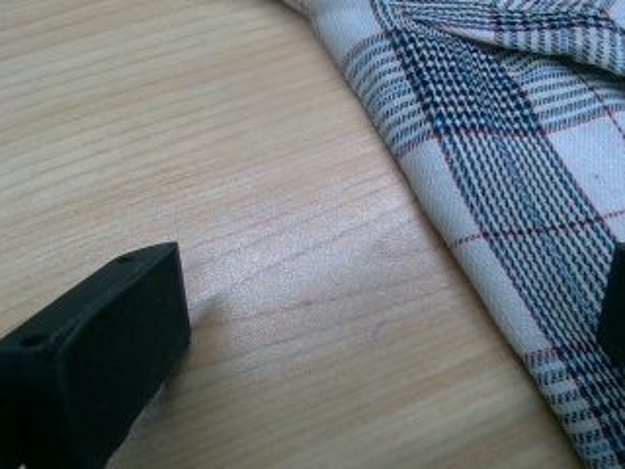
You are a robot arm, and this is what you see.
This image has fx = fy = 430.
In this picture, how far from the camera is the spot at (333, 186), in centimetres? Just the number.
11.6

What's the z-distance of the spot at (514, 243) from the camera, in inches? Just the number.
3.9

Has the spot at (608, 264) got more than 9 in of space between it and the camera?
No.

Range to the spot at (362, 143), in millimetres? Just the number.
121

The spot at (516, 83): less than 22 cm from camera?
Yes.

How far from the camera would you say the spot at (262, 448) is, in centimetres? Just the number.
8.9

